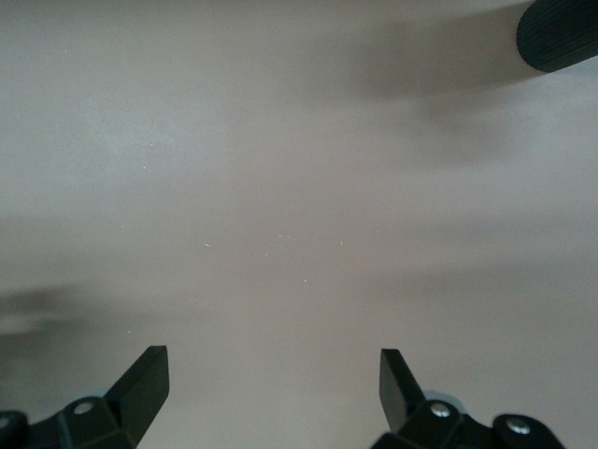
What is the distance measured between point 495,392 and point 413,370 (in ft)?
0.442

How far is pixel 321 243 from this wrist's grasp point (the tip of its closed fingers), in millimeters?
373

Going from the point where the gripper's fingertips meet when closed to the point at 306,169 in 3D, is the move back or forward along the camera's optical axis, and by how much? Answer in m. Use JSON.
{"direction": "forward", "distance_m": 0.351}

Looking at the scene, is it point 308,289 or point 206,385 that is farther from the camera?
point 206,385

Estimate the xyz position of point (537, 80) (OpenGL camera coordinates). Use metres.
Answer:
(0.318, 0.195, -0.481)

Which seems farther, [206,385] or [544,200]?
[206,385]

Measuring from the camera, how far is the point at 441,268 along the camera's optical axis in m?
0.532

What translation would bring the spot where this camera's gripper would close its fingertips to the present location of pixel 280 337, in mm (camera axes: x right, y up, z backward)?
(-21, -113, -398)

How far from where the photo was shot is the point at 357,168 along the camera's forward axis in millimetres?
511

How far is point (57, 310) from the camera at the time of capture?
1.867 ft

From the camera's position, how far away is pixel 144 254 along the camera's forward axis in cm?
54.7

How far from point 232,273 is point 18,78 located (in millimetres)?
410

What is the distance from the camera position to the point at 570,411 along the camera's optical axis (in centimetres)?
56.4

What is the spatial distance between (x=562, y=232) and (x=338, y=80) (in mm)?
386

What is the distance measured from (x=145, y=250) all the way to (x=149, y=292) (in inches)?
2.64

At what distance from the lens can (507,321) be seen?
542mm

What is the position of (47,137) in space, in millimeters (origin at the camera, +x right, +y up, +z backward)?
(-369, 129, -520)

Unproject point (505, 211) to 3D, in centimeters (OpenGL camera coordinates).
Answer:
(29.2, 2.0, -51.3)

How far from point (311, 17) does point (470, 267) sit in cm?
41.6

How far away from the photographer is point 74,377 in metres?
0.590

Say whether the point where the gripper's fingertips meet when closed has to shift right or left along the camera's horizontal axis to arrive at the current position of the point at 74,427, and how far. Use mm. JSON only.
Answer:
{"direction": "left", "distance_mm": 51}

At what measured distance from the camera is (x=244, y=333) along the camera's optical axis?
564 millimetres

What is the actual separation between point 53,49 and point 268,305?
47.4 cm

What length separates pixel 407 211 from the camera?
1.704 feet
